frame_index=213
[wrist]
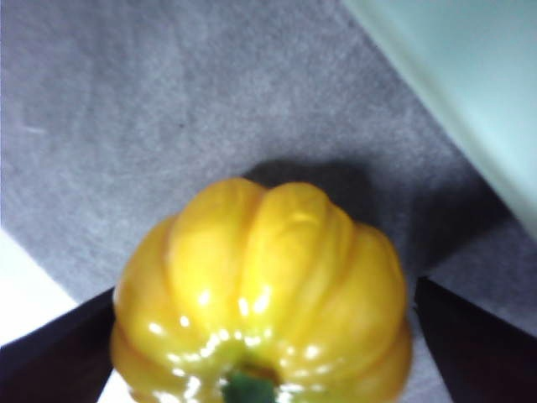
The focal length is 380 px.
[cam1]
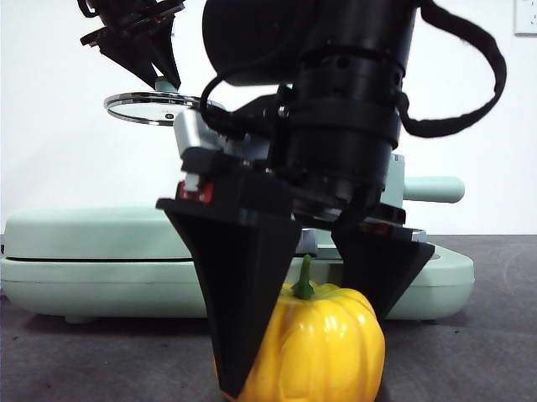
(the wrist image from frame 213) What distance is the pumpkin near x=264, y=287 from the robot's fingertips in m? 0.044
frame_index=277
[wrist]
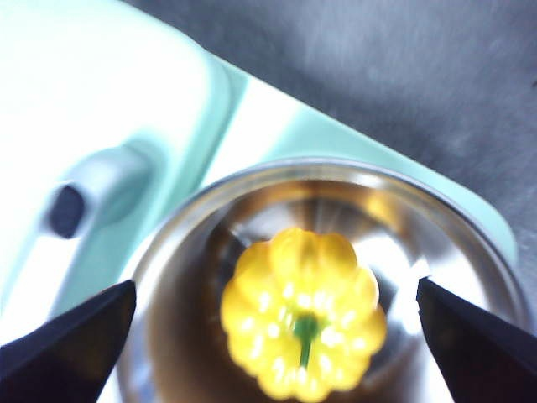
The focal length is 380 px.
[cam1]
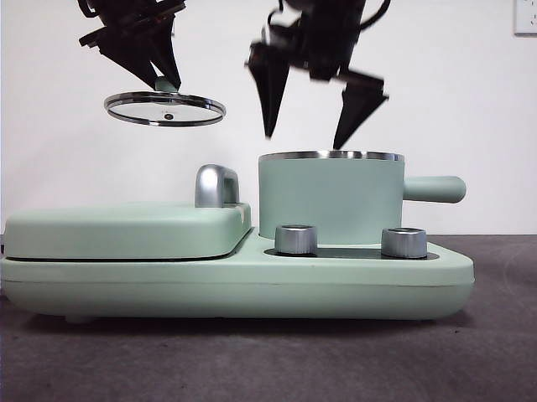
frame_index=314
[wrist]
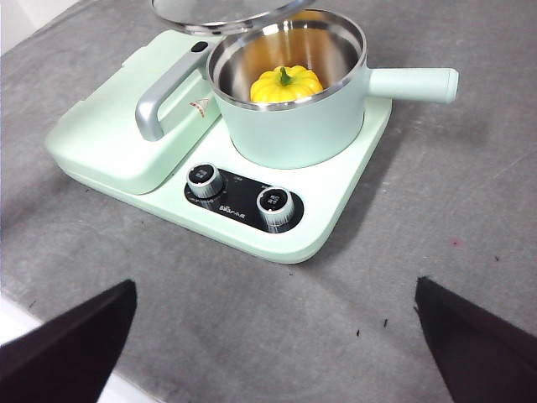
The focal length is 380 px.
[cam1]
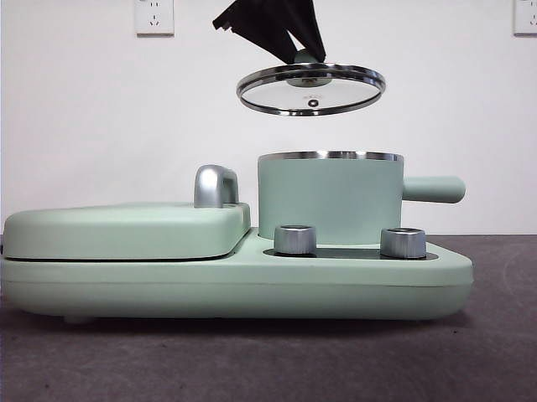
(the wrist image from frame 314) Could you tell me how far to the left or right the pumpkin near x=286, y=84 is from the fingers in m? right 0.011
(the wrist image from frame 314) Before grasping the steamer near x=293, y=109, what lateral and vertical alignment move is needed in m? right 0.015 / up 0.026
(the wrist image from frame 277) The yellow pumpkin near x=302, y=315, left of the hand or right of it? right
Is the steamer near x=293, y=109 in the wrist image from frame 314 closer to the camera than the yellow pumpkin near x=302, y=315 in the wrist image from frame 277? No.
